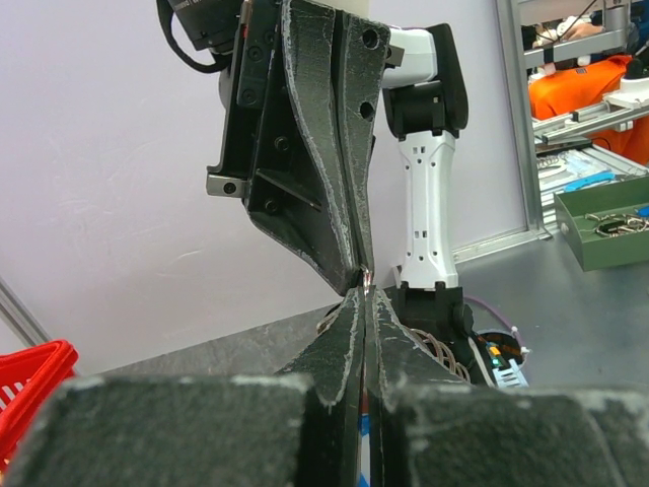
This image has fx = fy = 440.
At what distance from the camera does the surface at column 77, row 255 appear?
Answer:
34.3in
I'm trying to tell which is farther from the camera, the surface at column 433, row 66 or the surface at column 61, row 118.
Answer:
The surface at column 61, row 118
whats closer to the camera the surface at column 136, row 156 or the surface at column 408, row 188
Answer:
The surface at column 408, row 188
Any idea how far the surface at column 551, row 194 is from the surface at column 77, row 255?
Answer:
38.3in
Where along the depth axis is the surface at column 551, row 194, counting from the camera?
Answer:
36.3in
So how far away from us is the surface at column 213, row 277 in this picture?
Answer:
35.0in
